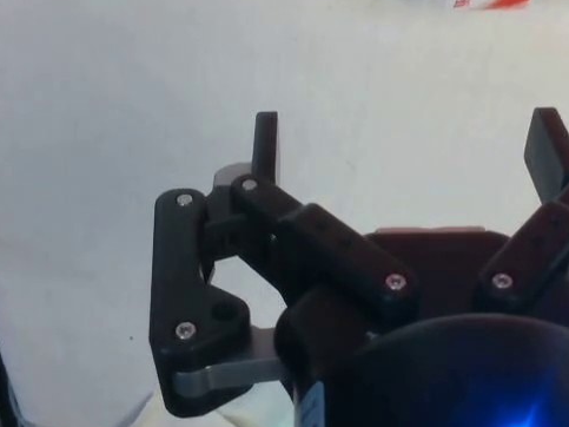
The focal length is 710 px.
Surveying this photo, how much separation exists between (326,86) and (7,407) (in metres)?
0.492

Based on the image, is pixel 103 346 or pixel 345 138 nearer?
pixel 345 138

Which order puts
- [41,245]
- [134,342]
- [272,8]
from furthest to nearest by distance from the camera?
[134,342], [41,245], [272,8]

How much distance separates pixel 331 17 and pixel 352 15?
0.014m

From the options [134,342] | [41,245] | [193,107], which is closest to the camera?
[193,107]

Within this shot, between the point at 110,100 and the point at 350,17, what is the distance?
0.175 meters

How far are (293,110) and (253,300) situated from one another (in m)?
0.204

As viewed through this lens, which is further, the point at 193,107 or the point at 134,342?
the point at 134,342

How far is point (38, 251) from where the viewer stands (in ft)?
1.976

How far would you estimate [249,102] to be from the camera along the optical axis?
50.6 centimetres

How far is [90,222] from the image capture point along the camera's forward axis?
58.1cm

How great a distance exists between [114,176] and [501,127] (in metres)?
0.290

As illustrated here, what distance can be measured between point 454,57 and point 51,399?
1.733 ft

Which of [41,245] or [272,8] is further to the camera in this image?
[41,245]

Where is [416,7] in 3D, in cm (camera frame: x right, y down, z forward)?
(8.5, -13.2, 46.0)

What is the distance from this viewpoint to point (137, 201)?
567 mm

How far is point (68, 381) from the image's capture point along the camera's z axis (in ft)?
2.377

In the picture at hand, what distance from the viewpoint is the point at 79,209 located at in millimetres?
572

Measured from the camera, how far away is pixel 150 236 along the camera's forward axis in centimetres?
59.2

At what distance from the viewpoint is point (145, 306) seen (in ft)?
2.131

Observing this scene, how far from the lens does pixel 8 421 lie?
2.514ft

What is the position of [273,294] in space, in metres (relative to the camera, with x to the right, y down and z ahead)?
(-0.009, 0.072, 0.638)

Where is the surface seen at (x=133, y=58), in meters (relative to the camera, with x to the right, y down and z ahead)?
(-0.100, -0.103, 0.484)
